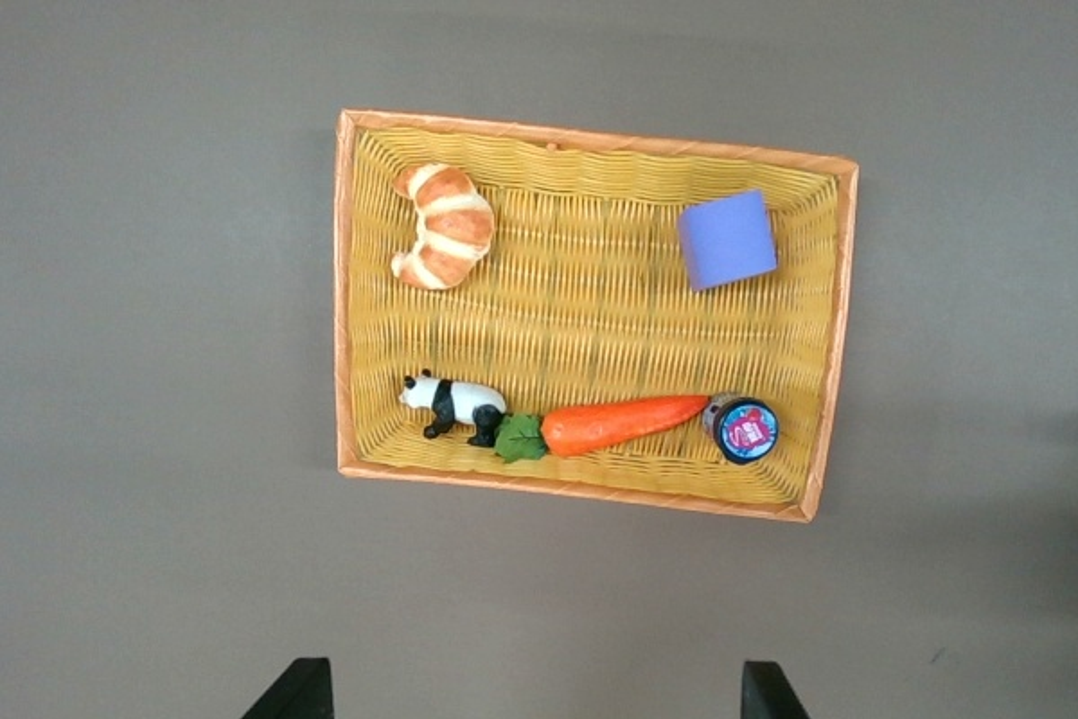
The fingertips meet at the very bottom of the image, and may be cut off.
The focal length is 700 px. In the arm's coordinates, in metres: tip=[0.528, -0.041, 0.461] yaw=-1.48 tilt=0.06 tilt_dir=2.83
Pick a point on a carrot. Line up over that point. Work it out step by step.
Carrot: at (593, 426)
Where the gripper would land: (581, 437)
Offset right in the image ≈ 0.011 m
Offset up in the image ≈ 0.009 m
Image right, in the arm's axes = (cos(yaw), sin(yaw)) = (cos(-1.48), sin(-1.48)) = (0.091, -0.996)
Image up, in the arm's axes = (-sin(yaw), cos(yaw)) = (0.996, 0.091)
Move = offset right × image right + offset up × image up = 0.011 × (0.091, -0.996) + 0.009 × (0.996, 0.091) = (0.010, -0.010) m
New position = tip + move = (0.528, -0.041) + (0.010, -0.010) = (0.538, -0.051) m
Distance to move = √(0.010² + (-0.010)²) = 0.014 m
Lined up before moving (within 0.02 m)? 0.014 < 0.02, so yes
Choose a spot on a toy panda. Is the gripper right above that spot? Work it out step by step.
Toy panda: at (477, 405)
Where the gripper would land: (581, 437)
Offset right in the image ≈ -0.087 m
Offset up in the image ≈ 0.029 m
Image right, in the arm's axes = (cos(yaw), sin(yaw)) = (cos(-1.48), sin(-1.48)) = (0.091, -0.996)
Image up, in the arm's axes = (-sin(yaw), cos(yaw)) = (0.996, 0.091)
Move = offset right × image right + offset up × image up = -0.087 × (0.091, -0.996) + 0.029 × (0.996, 0.091) = (0.021, 0.089) m
New position = tip + move = (0.528, -0.041) + (0.021, 0.089) = (0.549, 0.048) m
Distance to move = √(0.021² + 0.089²) = 0.091 m
Lined up (within 0.02 m)? 0.091 ≥ 0.02, so no
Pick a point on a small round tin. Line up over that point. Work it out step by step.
Small round tin: at (741, 423)
Where the gripper would land: (581, 437)
Offset right in the image ≈ 0.123 m
Offset up in the image ≈ 0.017 m
Image right, in the arm's axes = (cos(yaw), sin(yaw)) = (cos(-1.48), sin(-1.48)) = (0.091, -0.996)
Image up, in the arm's axes = (-sin(yaw), cos(yaw)) = (0.996, 0.091)
Move = offset right × image right + offset up × image up = 0.123 × (0.091, -0.996) + 0.017 × (0.996, 0.091) = (0.028, -0.121) m
New position = tip + move = (0.528, -0.041) + (0.028, -0.121) = (0.556, -0.162) m
Distance to move = √(0.028² + (-0.121)²) = 0.124 m
Lined up before moving (within 0.02 m)? 0.124 ≥ 0.02, so no
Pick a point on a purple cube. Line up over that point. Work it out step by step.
Purple cube: at (724, 234)
Where the gripper would land: (581, 437)
Offset right in the image ≈ 0.113 m
Offset up in the image ≈ 0.158 m
Image right, in the arm's axes = (cos(yaw), sin(yaw)) = (cos(-1.48), sin(-1.48)) = (0.091, -0.996)
Image up, in the arm's axes = (-sin(yaw), cos(yaw)) = (0.996, 0.091)
Move = offset right × image right + offset up × image up = 0.113 × (0.091, -0.996) + 0.158 × (0.996, 0.091) = (0.168, -0.098) m
New position = tip + move = (0.528, -0.041) + (0.168, -0.098) = (0.696, -0.139) m
Distance to move = √(0.168² + (-0.098)²) = 0.194 m
Lined up before moving (within 0.02 m)? 0.194 ≥ 0.02, so no
